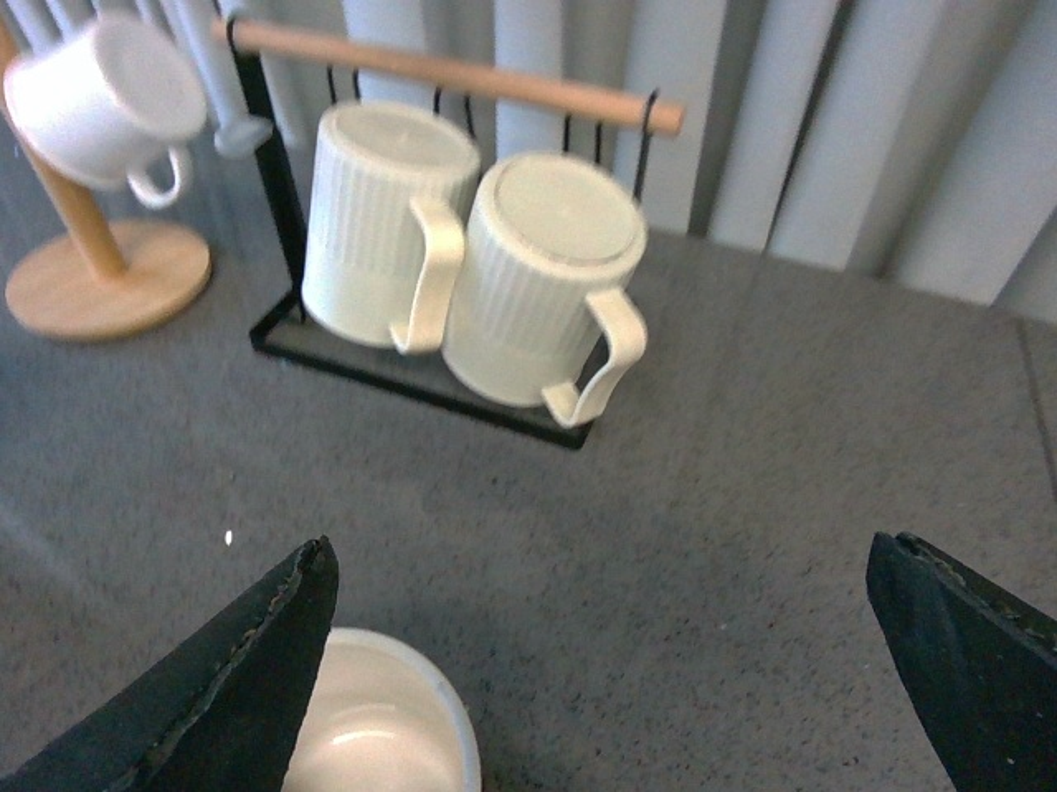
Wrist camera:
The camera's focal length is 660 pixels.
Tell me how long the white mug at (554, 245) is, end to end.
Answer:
4.7 inches.
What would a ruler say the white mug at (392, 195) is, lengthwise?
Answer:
4.8 inches.
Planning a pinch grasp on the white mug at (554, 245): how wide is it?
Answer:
3.0 inches.
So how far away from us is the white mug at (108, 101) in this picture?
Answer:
13.2 inches.
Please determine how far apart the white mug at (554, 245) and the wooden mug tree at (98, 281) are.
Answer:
14.5 inches.
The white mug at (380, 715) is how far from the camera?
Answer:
10.7 inches.
